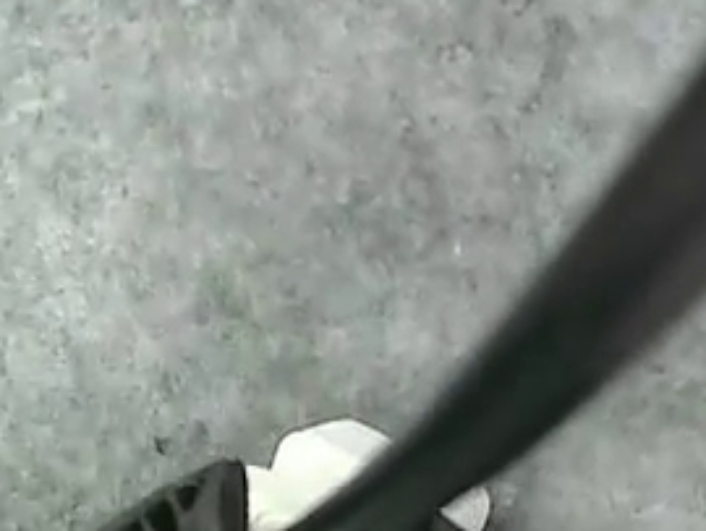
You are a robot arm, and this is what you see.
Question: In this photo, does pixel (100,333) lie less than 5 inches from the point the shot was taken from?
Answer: No

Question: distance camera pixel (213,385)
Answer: Looking through the camera, pixel (213,385) is about 8.2 inches away.

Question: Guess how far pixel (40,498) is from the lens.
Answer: Measured from the camera, pixel (40,498) is 8.5 inches away.

